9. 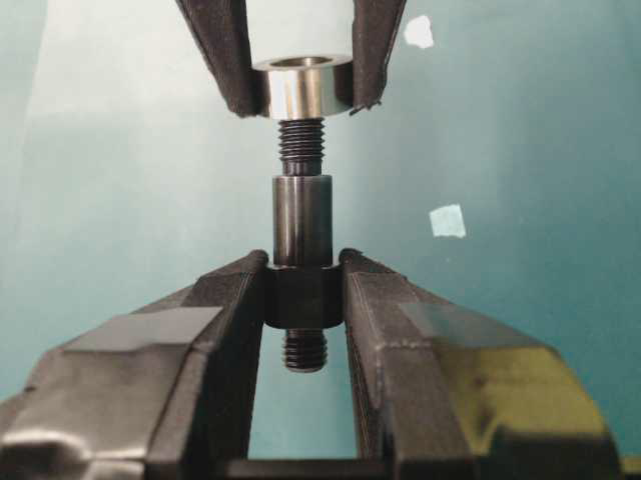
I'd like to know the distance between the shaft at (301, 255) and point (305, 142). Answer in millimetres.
Roughly 27mm.
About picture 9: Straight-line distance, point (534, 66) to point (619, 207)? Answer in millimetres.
approx 68mm
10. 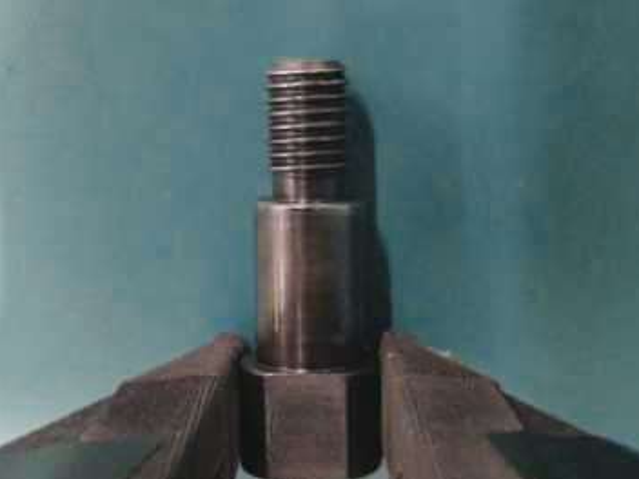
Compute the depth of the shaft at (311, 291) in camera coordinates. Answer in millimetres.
The shaft at (311, 291) sits about 163mm away.
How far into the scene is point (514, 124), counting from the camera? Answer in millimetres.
The camera is 158mm from point (514, 124).
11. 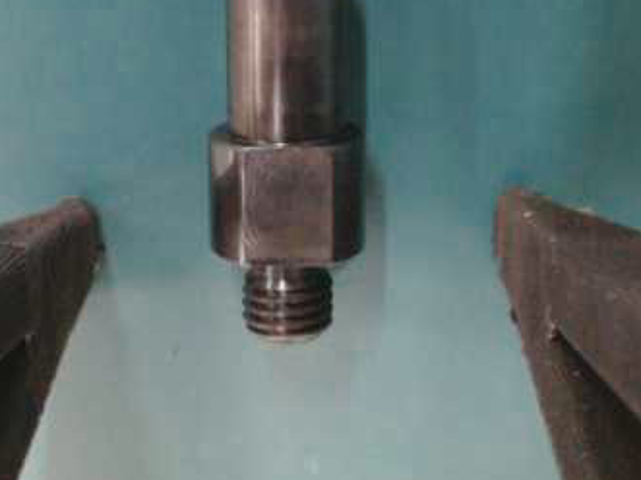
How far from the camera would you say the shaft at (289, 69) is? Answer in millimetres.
Maybe 150mm.
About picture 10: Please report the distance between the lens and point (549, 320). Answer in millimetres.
Roughly 164mm from the viewpoint.
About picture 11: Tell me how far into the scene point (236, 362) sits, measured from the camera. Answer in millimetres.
That's 175mm.
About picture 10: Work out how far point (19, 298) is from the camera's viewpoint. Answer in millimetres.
The camera is 164mm from point (19, 298).
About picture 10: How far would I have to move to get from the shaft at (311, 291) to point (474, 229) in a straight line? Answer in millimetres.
Straight line: 24mm.
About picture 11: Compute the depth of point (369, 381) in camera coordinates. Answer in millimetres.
Roughly 177mm.
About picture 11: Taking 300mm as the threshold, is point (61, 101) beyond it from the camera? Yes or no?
no
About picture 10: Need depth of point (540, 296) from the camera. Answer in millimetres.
The depth is 163mm.
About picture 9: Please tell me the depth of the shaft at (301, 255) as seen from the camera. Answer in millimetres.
The camera is 157mm from the shaft at (301, 255).
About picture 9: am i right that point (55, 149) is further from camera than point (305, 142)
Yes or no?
yes
